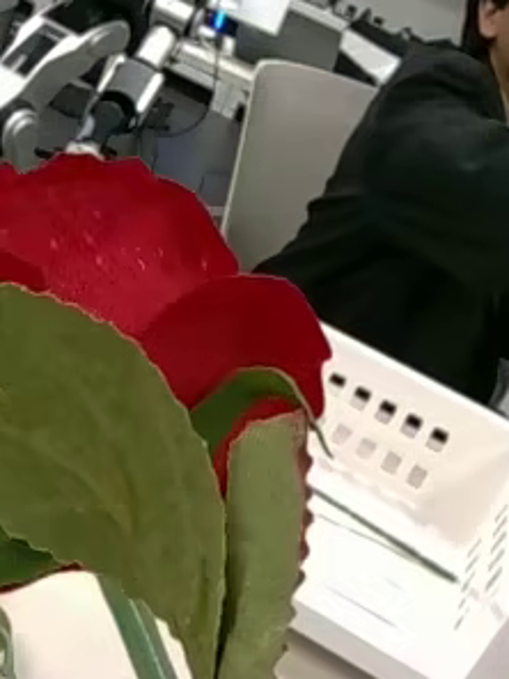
Q: distance camera point x=423, y=345
Report lengths in mm.
A: Somewhere near 1075 mm.
Q: Camera distance of point x=365, y=675? Report lengths in mm.
A: Depth: 606 mm.
Q: Is it point x=363, y=535 or point x=26, y=159 that's closer to the camera?
A: Point x=363, y=535 is in front.
Q: Straight-line distance, point x=111, y=28 to point x=26, y=159? Report lengths in mm.
A: Approximately 369 mm.
Q: Find the difference in distance from the camera, point x=232, y=44 versus point x=111, y=28. Report lengths in mm.
A: About 1092 mm further away.
Q: For this image, determine the depth of point x=331, y=379. Report lengths in mm.
A: 815 mm from the camera.
Q: Point x=363, y=535 to point x=365, y=675, how far? Report lengths in mm.
A: approx 142 mm
